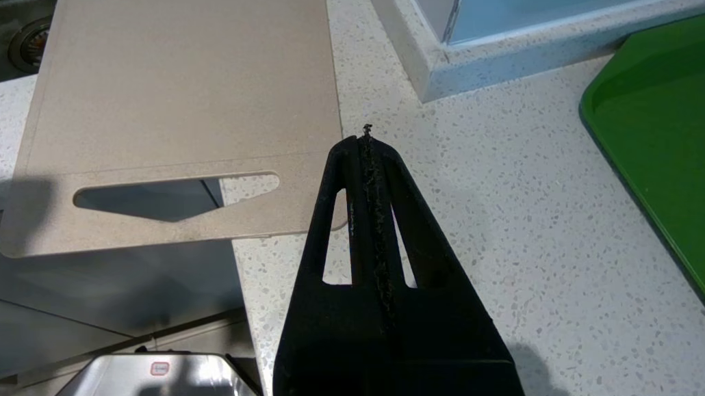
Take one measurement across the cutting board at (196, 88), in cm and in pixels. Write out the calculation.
Real size ≈ 25.0 cm
Edges: (35, 88), (336, 88)
Apparent size = 336 − 35 = 301 px
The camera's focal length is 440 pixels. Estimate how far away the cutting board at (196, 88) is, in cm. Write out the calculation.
Depth = focal length × real size ÷ apparent size = 440 × 25.0 ÷ 301 = 36.5 cm
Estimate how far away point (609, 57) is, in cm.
36.6
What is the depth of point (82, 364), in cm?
107.6
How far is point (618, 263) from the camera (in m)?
0.284
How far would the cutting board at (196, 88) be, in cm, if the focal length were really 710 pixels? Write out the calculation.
Depth = focal length × real size ÷ apparent size = 710 × 25.0 ÷ 301 = 59.0 cm
